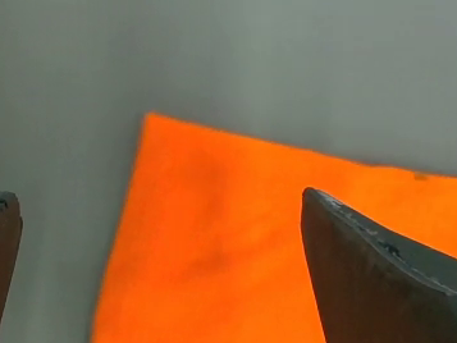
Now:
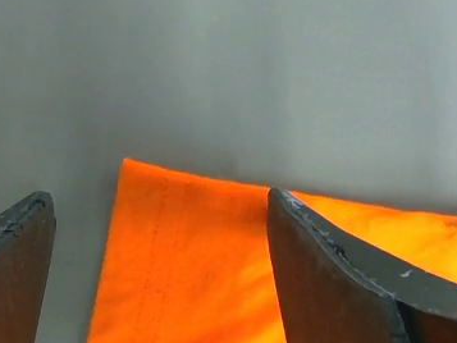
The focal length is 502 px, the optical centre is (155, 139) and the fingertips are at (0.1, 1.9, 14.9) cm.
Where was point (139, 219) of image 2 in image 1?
[160, 174]
